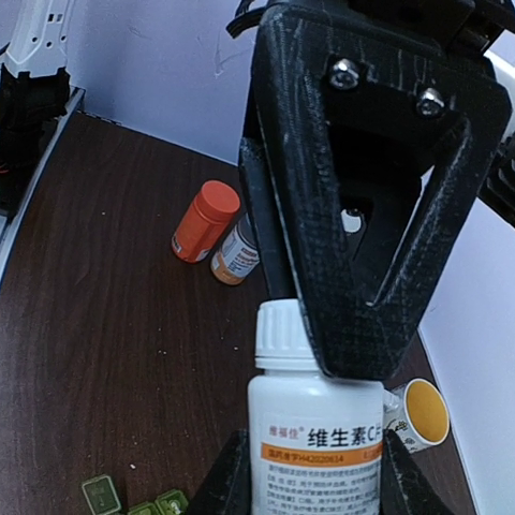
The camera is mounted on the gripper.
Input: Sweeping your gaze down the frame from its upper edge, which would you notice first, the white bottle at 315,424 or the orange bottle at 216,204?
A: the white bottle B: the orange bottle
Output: B: the orange bottle
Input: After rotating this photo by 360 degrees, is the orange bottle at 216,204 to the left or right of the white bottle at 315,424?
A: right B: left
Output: B: left
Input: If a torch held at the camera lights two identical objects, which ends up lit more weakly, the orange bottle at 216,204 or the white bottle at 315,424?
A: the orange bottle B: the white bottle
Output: A: the orange bottle
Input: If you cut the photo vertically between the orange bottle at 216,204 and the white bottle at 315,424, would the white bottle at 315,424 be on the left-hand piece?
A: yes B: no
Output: B: no
